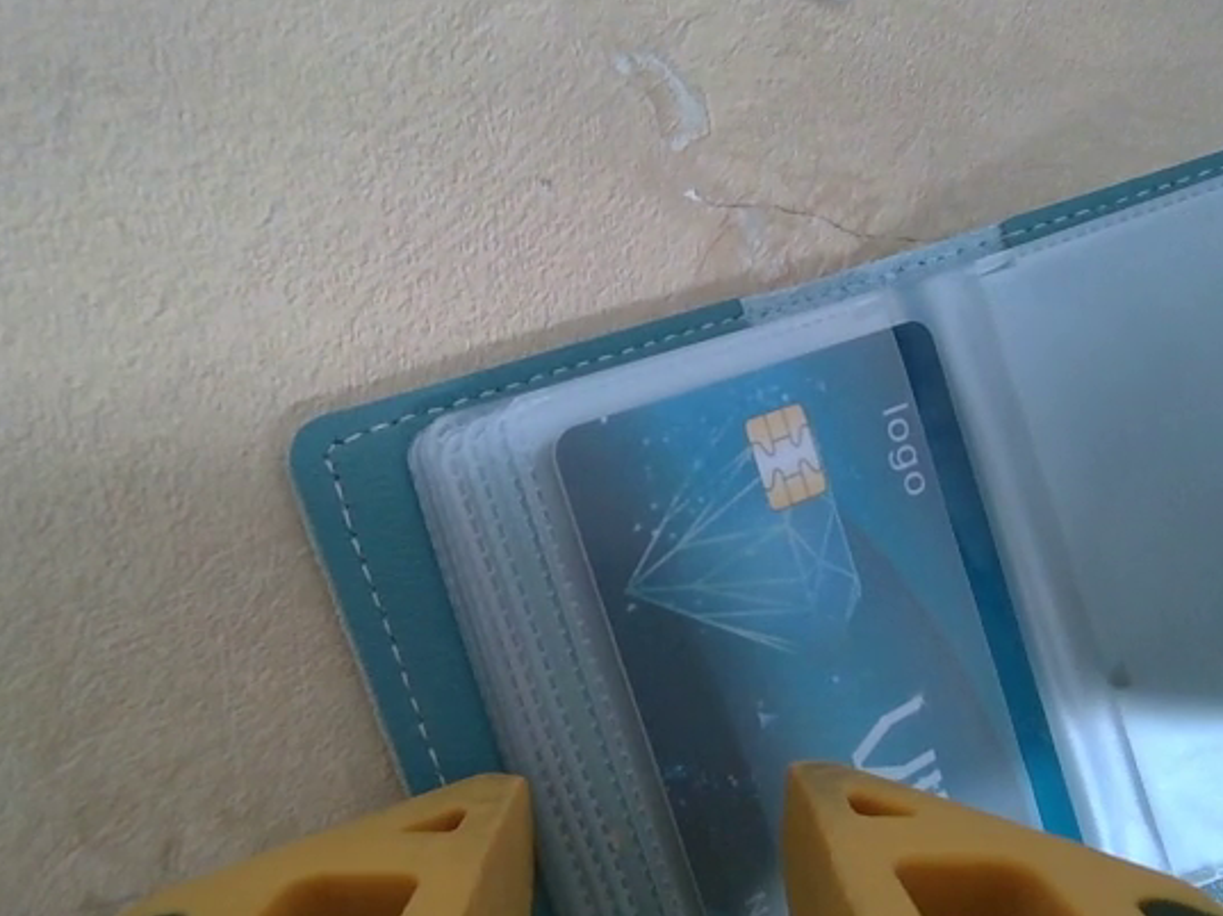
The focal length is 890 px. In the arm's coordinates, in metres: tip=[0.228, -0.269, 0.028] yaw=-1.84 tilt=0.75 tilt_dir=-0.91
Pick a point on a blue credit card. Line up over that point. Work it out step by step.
Blue credit card: at (811, 602)
Spot straight below the gripper: (649, 805)
Offset right in the image ≈ 0.019 m
Offset up in the image ≈ 0.021 m
Image right, in the arm's axes = (cos(yaw), sin(yaw)) = (cos(-1.84), sin(-1.84)) = (-0.266, -0.964)
Image up, in the arm's axes = (-sin(yaw), cos(yaw)) = (0.964, -0.266)
Move = offset right × image right + offset up × image up = 0.019 × (-0.266, -0.964) + 0.021 × (0.964, -0.266) = (0.015, -0.024) m
Target = tip + move = (0.228, -0.269) + (0.015, -0.024) = (0.243, -0.293) m
Distance to move = √(0.015² + (-0.024)²) = 0.028 m
Lined up to begin with (within 0.02 m)? 0.028 ≥ 0.02, so no
